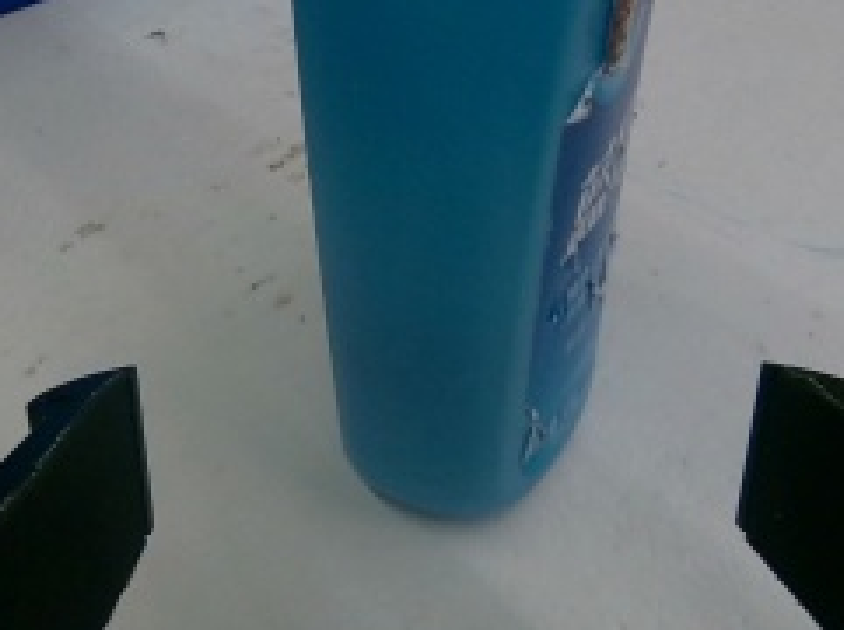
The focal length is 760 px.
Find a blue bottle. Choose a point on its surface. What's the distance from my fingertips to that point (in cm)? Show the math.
Where the fingertips would meet: at (423, 404), depth ≈ 11.2 cm
Blue bottle: at (471, 36), depth ≈ 9.0 cm
Forward = object depth − fingertip depth = 9.0 − 11.2 = -2.2 cm
Right of the fingertips ≈ 0.4 cm
Down from the fingertips ≈ -4.5 cm
Straight-line distance = √(forward² + right² + down²) = √((-2.2)² + 0.4² + (-4.5)²) = 5.0 cm
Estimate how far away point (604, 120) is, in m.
0.105
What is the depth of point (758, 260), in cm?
21.5
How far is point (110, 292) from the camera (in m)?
0.222
